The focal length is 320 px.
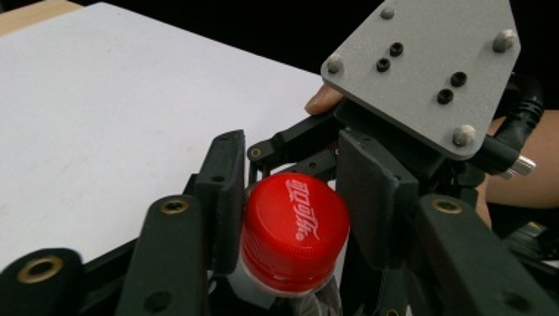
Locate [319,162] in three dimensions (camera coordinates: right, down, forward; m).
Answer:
(0.022, 0.002, 0.178)

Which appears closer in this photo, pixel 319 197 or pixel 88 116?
pixel 319 197

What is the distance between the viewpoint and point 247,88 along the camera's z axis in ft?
1.466

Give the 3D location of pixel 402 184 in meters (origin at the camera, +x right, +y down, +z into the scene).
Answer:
(0.030, 0.007, 0.080)

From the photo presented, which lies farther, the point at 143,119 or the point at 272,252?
the point at 143,119

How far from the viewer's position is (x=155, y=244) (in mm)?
60

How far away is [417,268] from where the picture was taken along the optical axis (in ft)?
0.243

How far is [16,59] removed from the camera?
1.248 feet

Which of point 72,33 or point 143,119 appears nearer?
point 143,119

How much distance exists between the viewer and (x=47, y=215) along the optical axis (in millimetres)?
255

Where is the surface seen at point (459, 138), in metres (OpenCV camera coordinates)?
(0.070, -0.007, 0.126)

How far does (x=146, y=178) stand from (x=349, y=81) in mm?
232

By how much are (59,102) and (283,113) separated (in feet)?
0.864

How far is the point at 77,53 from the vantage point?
1.369ft

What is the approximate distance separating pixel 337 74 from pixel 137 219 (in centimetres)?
21.6

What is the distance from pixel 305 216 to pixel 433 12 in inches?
4.39

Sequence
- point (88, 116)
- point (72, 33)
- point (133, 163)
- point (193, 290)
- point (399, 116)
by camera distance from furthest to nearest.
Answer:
point (72, 33), point (88, 116), point (133, 163), point (399, 116), point (193, 290)

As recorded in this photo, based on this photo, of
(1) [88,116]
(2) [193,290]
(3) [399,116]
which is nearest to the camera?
(2) [193,290]

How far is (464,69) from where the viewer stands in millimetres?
133

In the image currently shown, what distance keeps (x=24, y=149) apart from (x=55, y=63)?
154mm

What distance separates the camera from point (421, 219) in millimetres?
72

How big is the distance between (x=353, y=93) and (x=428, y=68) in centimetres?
3.2

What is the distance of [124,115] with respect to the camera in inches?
14.00
